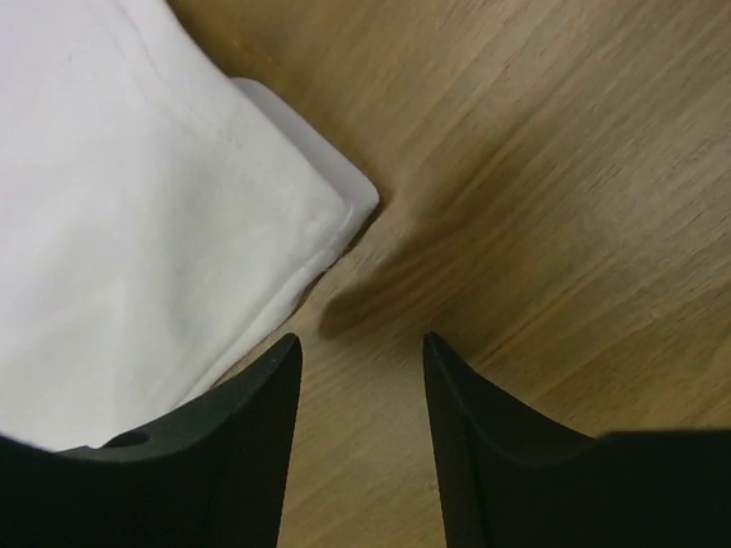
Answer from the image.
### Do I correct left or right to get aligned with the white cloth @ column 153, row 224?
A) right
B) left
B) left

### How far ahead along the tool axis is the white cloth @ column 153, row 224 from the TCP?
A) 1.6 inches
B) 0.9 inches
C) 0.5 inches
A) 1.6 inches

